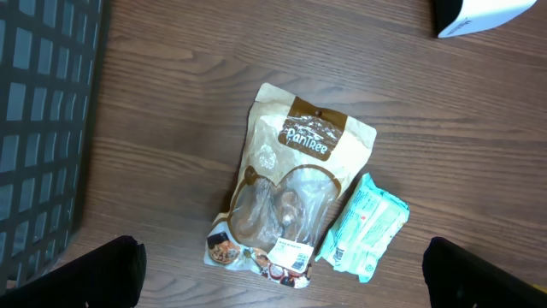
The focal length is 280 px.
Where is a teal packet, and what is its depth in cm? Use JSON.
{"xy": [373, 217], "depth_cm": 33.7}
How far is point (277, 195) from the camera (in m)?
0.328
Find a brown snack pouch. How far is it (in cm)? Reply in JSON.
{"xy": [308, 144], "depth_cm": 33.5}
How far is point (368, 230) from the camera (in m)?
0.341
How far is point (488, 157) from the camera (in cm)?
37.4
